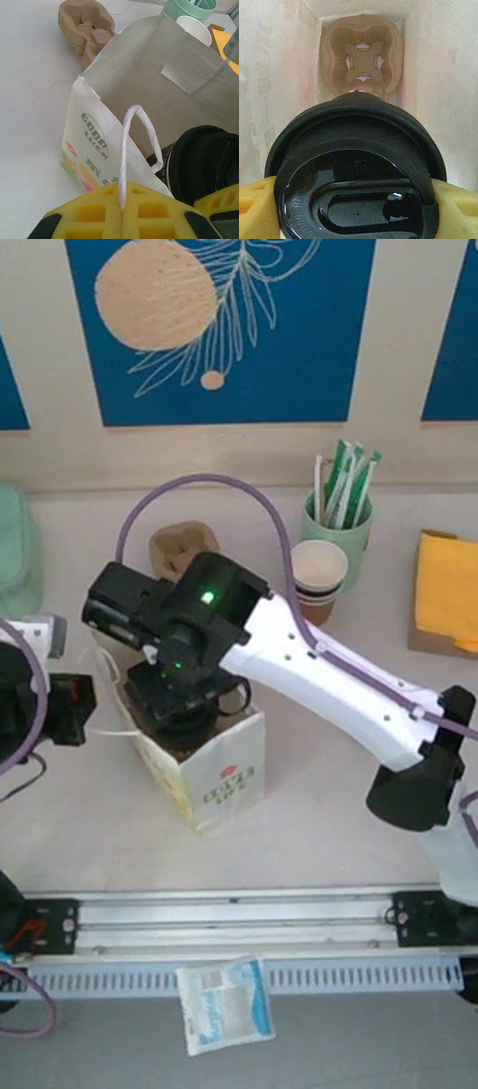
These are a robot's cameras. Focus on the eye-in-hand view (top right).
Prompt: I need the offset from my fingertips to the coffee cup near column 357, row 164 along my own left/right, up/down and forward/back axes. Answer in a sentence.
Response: The fingertips need to go 0.001 m to the right, 0.024 m up and 0.010 m back.

